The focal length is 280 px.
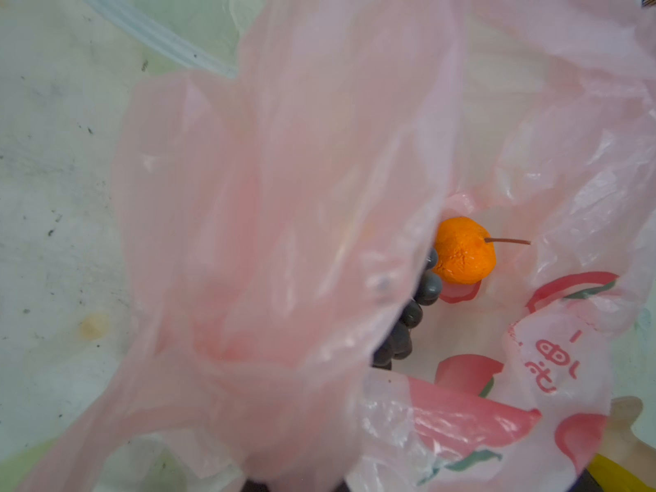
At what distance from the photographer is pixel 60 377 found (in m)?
0.119

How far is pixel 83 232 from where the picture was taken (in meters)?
0.132

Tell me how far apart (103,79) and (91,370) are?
152mm

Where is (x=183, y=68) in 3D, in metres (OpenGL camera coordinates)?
(-0.096, 0.111, -0.172)

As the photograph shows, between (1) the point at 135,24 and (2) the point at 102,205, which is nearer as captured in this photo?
(2) the point at 102,205

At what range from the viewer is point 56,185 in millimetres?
128

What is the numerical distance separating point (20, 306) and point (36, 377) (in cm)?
3.2

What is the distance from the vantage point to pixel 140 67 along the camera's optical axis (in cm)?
15.8

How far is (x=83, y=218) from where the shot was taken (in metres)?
0.132

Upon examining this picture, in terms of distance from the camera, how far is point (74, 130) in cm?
13.6

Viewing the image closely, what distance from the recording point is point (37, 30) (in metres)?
0.133

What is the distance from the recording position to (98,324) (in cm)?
13.0

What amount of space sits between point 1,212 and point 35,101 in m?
0.058

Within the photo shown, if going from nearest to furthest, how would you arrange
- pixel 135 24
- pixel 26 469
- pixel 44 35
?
1. pixel 26 469
2. pixel 44 35
3. pixel 135 24

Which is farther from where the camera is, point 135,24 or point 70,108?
point 135,24

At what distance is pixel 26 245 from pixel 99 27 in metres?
0.128

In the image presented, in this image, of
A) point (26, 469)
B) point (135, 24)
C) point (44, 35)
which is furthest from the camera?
point (135, 24)

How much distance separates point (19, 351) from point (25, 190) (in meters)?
0.073

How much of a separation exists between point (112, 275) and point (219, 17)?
18.5cm

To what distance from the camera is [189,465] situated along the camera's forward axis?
133 mm

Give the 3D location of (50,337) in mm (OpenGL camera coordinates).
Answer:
(-133, -41, -119)

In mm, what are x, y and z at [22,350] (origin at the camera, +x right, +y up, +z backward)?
(-141, -45, -113)
